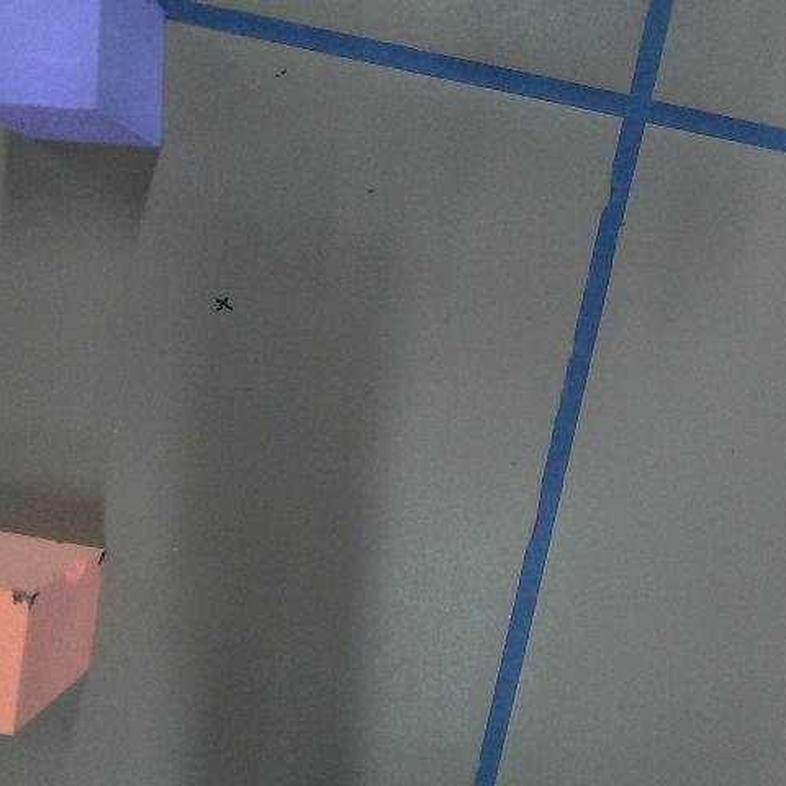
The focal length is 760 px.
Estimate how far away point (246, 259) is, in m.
0.35
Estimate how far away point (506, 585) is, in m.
0.36
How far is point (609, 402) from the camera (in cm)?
35.3
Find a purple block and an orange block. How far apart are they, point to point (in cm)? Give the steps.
Purple block: pixel (56, 69), depth: about 27.9 cm
Orange block: pixel (20, 590), depth: about 29.8 cm
Offset in the image plane: about 19.9 cm
Depth offset = 29.8 - 27.9 = 1.9 cm
Straight-line distance = sqrt(offset in the image plane^2 + depth offset^2) = sqrt(19.9^2 + 1.9^2) = 20.0 cm
